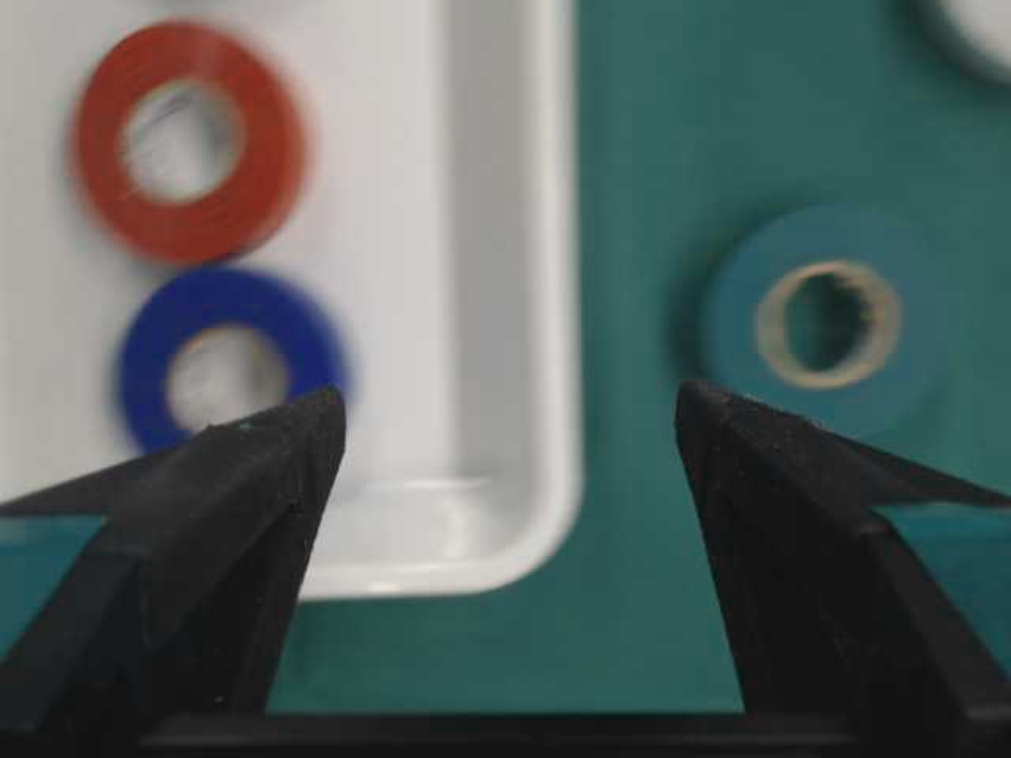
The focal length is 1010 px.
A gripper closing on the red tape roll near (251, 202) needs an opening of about 0.073m.
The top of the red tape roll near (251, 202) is 0.023m above the table.
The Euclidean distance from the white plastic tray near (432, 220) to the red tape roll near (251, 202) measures 0.057m.
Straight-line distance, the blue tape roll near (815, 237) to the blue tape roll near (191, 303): 0.192m.
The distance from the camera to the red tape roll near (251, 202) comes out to 0.311m.
